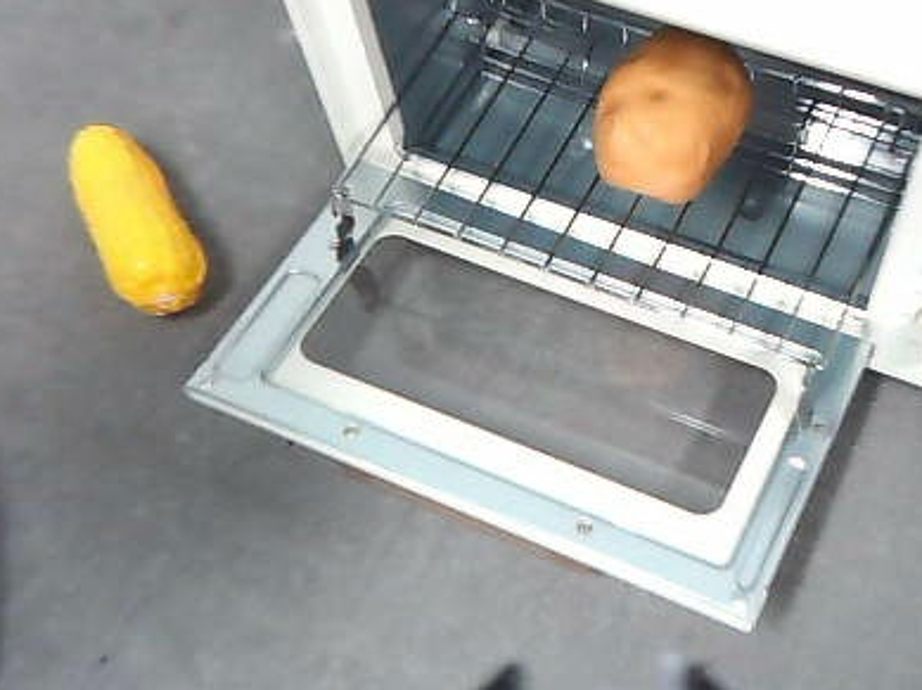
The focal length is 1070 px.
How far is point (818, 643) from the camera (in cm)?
49.8
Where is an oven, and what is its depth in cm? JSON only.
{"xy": [605, 371], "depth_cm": 56.5}
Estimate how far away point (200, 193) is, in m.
0.62
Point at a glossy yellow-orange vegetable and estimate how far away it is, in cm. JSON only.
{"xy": [152, 257], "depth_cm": 55.4}
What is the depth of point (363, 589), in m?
0.51
